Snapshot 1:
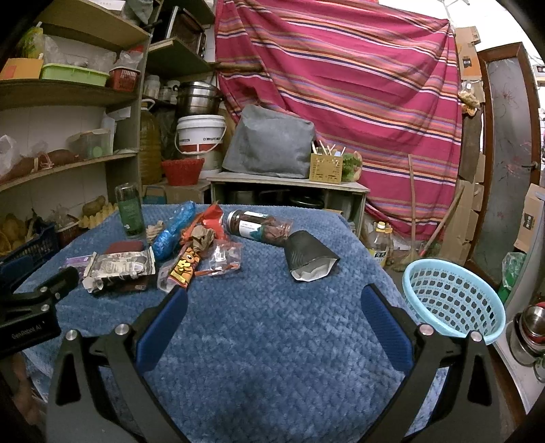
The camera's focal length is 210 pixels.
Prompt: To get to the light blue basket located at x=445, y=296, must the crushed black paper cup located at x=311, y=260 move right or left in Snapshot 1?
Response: Right

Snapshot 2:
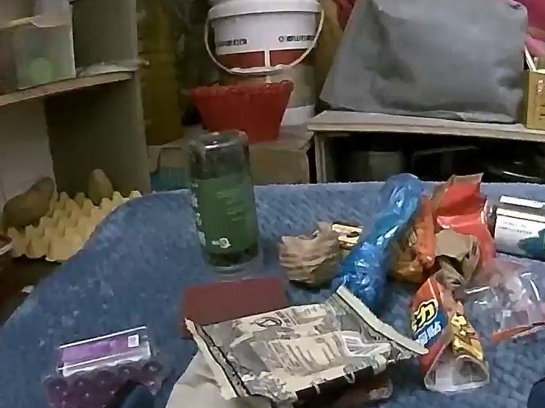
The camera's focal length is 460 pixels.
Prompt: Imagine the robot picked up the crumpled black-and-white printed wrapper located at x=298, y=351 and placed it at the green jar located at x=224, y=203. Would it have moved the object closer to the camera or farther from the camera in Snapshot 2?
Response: Farther

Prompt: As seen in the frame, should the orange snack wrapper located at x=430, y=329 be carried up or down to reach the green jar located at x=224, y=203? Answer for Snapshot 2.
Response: Up

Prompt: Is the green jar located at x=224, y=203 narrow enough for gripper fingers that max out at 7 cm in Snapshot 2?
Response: Yes

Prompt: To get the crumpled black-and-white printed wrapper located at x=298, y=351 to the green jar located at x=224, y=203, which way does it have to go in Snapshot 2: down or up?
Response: Up

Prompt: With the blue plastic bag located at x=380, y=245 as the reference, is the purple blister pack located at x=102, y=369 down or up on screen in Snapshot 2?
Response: Down

